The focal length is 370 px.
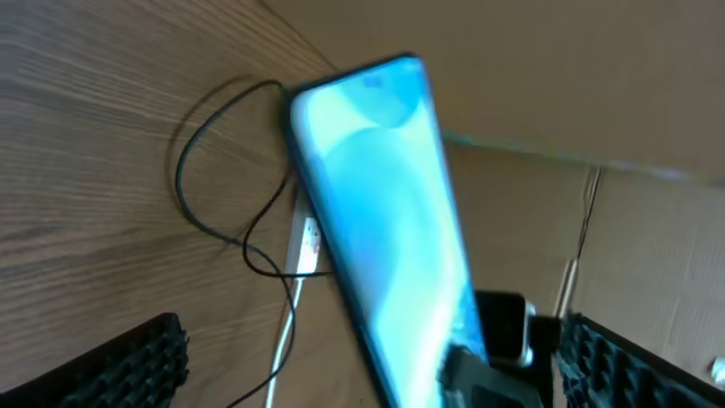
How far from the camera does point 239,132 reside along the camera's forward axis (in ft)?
1.37

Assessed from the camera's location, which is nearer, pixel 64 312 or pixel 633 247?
pixel 64 312

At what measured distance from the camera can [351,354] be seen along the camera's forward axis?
0.93 meters

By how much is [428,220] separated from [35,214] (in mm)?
281

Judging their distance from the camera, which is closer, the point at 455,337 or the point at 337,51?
the point at 455,337

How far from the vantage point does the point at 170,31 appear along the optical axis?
0.32m

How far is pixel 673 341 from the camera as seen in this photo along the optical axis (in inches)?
29.27

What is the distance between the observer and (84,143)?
0.27 m

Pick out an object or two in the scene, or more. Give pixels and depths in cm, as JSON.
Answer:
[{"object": "socket", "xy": [303, 245], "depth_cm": 54.7}]

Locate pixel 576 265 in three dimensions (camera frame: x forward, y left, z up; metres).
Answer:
(0.812, -0.471, -0.136)

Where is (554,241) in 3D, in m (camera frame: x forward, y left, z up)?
(0.830, -0.432, -0.084)

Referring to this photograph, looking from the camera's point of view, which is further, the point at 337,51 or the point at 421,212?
the point at 337,51

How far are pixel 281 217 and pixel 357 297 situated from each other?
438 mm

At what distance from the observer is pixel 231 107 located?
0.40 m

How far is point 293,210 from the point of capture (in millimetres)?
552

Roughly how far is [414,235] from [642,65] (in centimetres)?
37.1

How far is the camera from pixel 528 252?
2.780ft

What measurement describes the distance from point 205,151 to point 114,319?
176 millimetres
